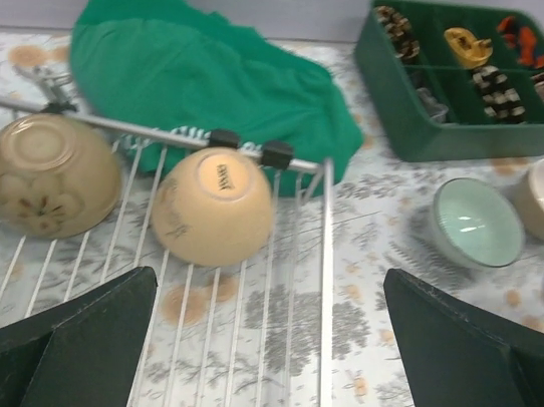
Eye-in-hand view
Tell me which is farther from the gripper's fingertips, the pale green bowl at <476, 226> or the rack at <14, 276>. the pale green bowl
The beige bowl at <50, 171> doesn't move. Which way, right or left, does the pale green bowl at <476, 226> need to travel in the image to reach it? left
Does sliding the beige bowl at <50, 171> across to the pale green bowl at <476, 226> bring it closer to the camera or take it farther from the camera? farther
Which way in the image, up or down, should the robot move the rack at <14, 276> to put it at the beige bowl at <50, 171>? up
